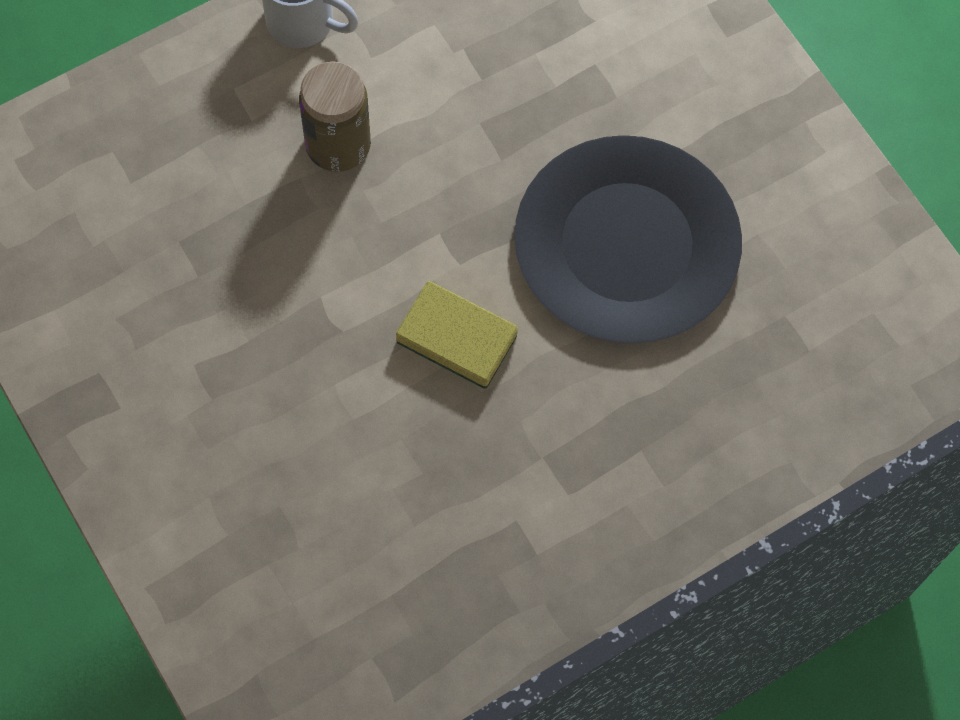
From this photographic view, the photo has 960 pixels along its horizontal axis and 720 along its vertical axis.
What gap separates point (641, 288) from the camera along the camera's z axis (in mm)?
1951

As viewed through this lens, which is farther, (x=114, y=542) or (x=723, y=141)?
(x=723, y=141)

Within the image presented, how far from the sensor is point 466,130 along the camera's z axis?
2016mm

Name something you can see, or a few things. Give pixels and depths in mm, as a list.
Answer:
- mug (305, 20): 1999 mm
- sponge (456, 334): 1907 mm

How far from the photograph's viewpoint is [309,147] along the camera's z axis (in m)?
1.968

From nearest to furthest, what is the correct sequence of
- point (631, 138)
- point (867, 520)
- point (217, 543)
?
point (867, 520)
point (217, 543)
point (631, 138)

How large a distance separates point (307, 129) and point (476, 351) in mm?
281

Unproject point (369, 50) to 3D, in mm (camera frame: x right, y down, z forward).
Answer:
(-117, -329, 2048)

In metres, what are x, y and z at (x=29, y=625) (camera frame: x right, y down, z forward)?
(-0.609, 0.359, 2.605)

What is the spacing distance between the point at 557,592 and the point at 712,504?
17.6cm

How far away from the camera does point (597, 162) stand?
1993mm

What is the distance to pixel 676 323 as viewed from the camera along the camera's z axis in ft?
6.323

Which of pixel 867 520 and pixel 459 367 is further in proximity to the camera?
pixel 459 367

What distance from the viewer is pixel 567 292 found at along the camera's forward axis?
1941 millimetres

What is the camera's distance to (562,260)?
77.12 inches

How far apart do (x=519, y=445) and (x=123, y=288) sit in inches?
16.98

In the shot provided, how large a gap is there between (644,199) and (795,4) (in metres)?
1.108

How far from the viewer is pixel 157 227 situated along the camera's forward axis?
1.969 m
